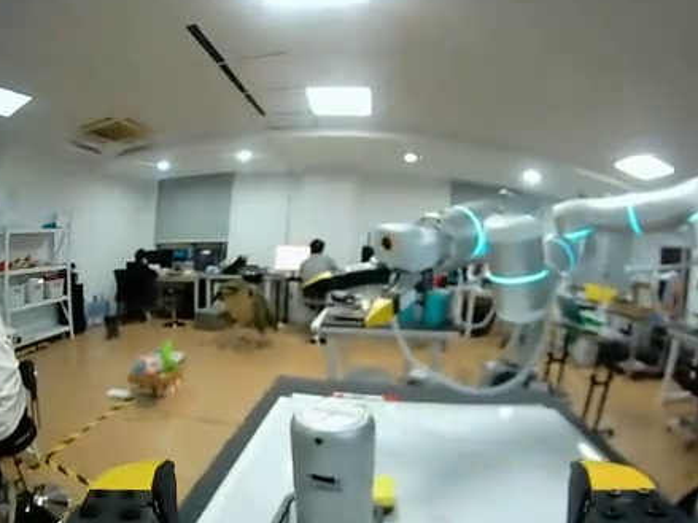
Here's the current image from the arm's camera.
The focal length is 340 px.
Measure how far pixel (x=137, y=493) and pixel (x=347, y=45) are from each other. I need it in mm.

about 2684mm

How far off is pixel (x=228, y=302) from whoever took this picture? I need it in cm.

about 360.2cm

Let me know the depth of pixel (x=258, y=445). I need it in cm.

about 44.3cm

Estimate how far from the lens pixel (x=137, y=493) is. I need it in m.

about 0.060m

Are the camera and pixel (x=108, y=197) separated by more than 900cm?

no

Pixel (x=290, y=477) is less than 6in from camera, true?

no

